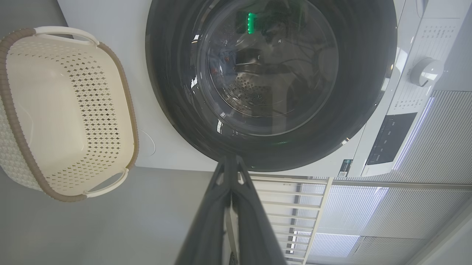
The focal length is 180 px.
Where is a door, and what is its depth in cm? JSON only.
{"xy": [177, 92], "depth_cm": 40.2}
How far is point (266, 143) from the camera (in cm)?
44.4
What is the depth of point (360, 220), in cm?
133.3
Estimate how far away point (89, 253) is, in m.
0.45
